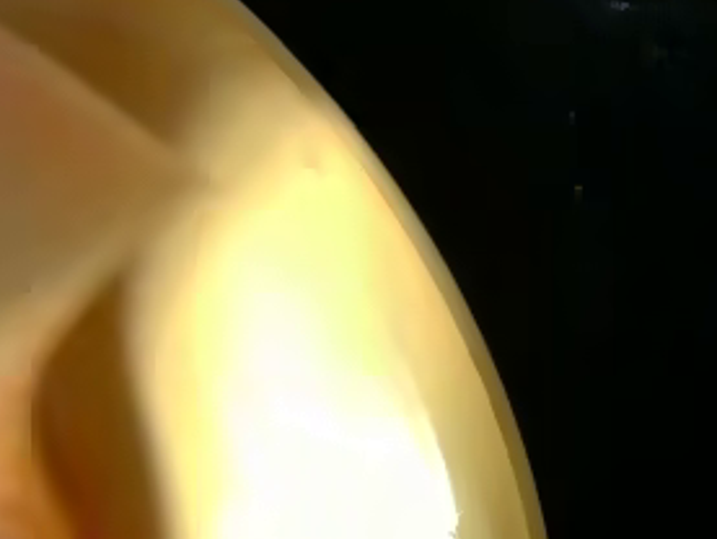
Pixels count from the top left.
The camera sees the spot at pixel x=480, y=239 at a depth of 9cm.
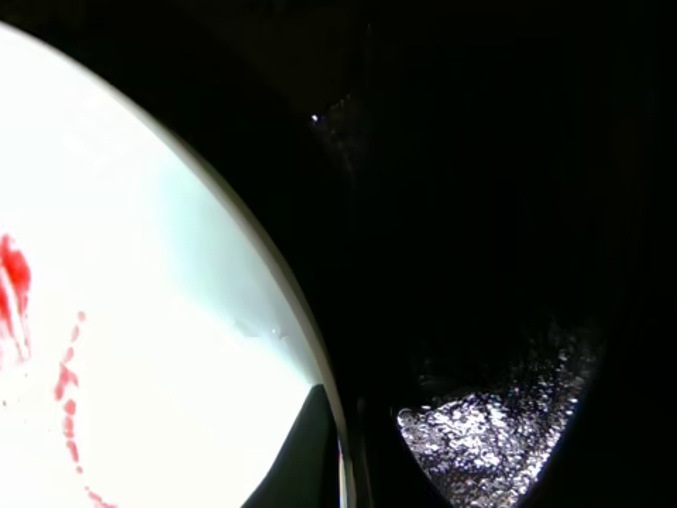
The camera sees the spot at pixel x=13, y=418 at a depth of 13cm.
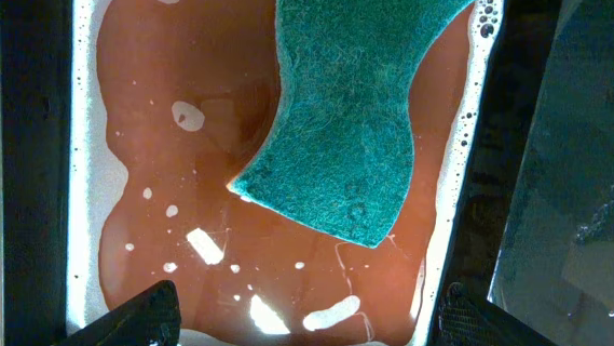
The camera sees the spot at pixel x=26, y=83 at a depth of 12cm.
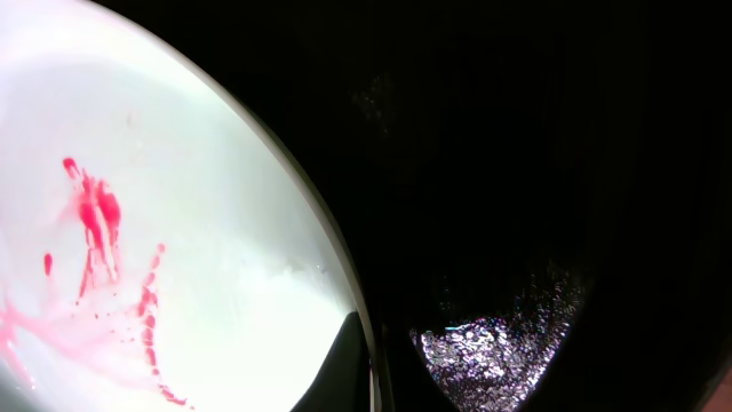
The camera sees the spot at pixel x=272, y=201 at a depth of 9cm.
